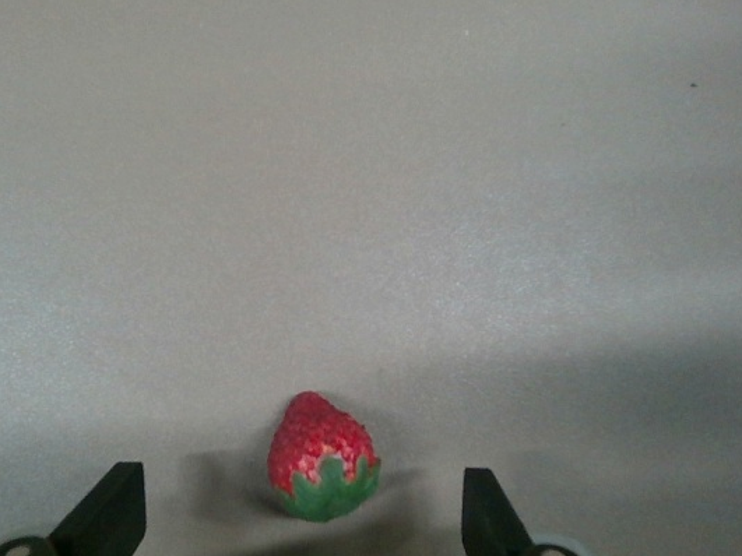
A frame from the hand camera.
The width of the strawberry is 3 centimeters.
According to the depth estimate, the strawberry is 14 centimeters from the camera.
